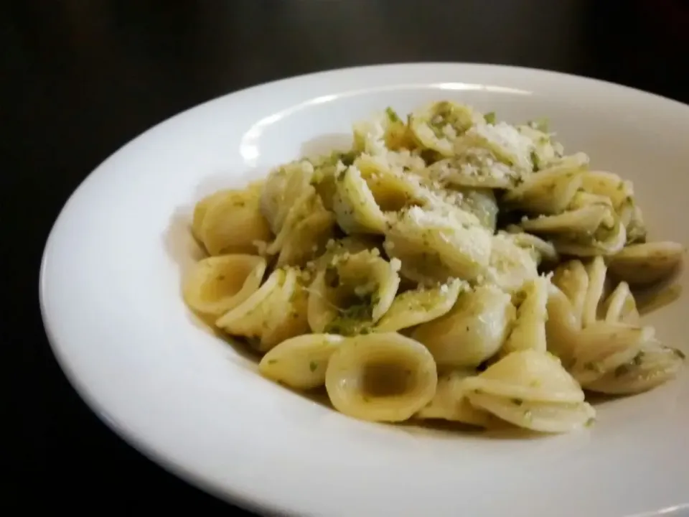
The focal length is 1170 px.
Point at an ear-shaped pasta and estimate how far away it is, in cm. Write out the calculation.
Position in the image: (531, 393)
Edge pixels: (465, 380), (594, 411)
Apparent size = √((594 − 465)² + (411 − 380)²) = 133 px
Physical size ≈ 3.1 cm
Distance = focal length × physical size ÷ apparent size = 1170 × 3.1 ÷ 133 = 27.3 cm
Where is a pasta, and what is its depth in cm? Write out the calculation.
Position in the image: (441, 273)
Edge pixels: (200, 244), (677, 294)
Apparent size = √((677 − 200)² + (294 − 244)²) = 480 px
Physical size ≈ 12.7 cm
Distance = focal length × physical size ÷ apparent size = 1170 × 12.7 ÷ 480 = 31.0 cm
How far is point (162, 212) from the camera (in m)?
0.338
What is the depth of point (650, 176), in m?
0.370
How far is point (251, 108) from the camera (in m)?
0.393
